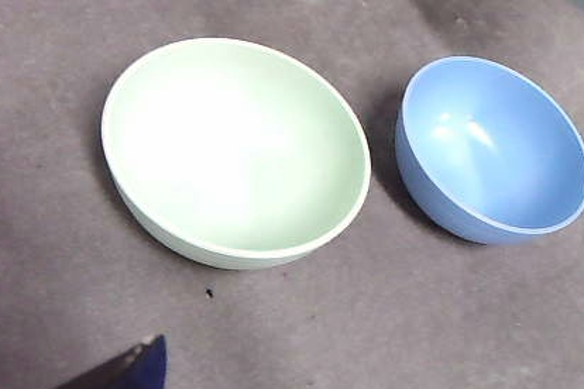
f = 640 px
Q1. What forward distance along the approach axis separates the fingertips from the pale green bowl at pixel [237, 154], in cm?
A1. Close to 25.4 centimetres.

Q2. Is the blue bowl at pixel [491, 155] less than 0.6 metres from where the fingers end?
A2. yes

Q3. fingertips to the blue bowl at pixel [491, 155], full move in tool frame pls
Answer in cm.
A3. Move the gripper 7.7 centimetres to the right, 4.1 centimetres down and 33.3 centimetres forward.

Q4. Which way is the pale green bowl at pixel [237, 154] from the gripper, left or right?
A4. Pretty sure it's left.

